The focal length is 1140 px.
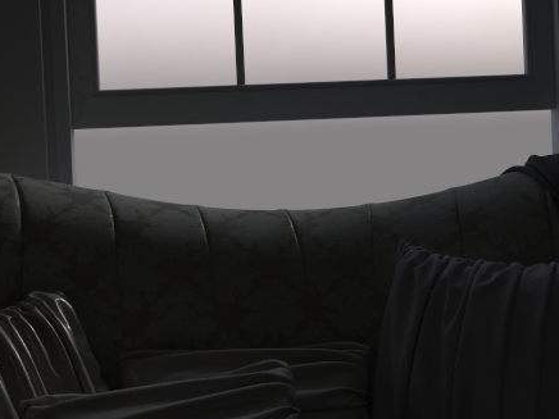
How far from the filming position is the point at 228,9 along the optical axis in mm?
3165

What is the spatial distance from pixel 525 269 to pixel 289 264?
0.54m

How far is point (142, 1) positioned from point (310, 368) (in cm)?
126

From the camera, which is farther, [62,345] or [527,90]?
[527,90]

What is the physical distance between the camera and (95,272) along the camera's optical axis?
2.51 metres

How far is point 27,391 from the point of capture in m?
2.17

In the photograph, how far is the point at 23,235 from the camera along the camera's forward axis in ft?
8.22

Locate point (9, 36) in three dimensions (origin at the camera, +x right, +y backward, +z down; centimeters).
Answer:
(-71, -302, -46)

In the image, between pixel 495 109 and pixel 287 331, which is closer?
pixel 287 331

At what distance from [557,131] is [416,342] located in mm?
1099

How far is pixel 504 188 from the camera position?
8.84ft

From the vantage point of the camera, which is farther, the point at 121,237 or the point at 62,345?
the point at 121,237

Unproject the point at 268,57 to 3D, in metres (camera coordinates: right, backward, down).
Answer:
(-0.03, -3.18, -0.43)

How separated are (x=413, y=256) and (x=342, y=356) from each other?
26cm

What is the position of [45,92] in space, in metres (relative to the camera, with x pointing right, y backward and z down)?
(-0.63, -3.07, -0.31)

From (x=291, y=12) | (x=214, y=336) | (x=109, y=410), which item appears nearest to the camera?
(x=109, y=410)

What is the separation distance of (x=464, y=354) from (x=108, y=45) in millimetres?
1432

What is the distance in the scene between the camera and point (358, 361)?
244cm

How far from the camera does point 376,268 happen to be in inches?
102

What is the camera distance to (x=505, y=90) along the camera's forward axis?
10.5 feet

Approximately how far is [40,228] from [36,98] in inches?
24.7

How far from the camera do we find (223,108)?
3.15 meters

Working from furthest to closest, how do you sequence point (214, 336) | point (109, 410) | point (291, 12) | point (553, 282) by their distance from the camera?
point (291, 12)
point (214, 336)
point (553, 282)
point (109, 410)
